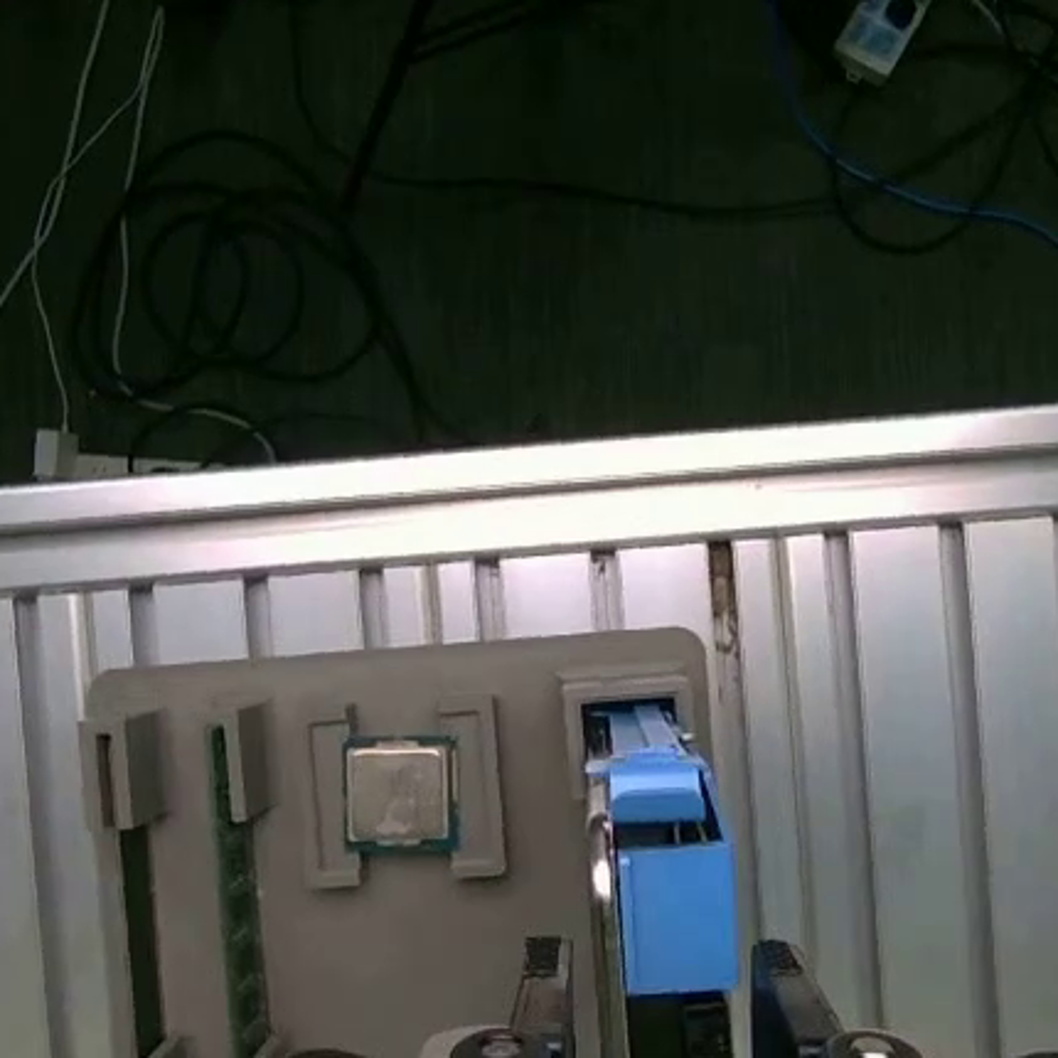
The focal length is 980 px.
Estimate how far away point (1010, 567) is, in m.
0.336
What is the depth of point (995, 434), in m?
0.333
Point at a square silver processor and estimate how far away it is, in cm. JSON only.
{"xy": [399, 776], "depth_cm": 31.3}
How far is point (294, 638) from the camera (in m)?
0.333
